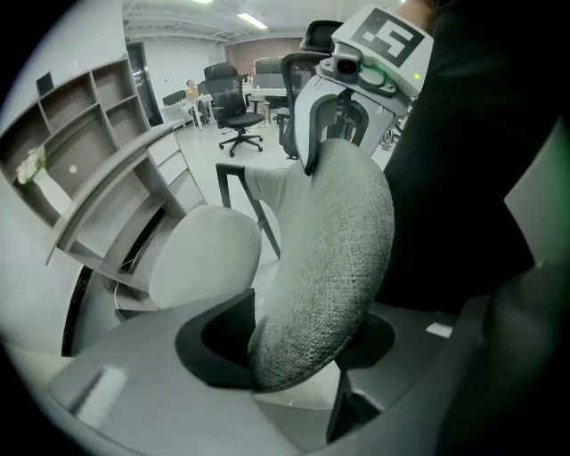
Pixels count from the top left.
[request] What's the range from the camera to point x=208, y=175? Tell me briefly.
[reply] 1.42 metres, roughly.
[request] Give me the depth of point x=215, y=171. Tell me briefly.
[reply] 1.46 metres.
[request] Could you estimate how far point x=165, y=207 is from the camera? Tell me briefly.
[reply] Approximately 0.93 metres.
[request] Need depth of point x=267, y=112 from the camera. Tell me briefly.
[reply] 2.37 metres or so.
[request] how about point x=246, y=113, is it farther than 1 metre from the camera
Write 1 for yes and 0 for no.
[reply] 1
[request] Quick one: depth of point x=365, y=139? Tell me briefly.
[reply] Looks like 0.11 metres.
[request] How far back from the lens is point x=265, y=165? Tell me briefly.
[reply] I'd say 1.55 metres.
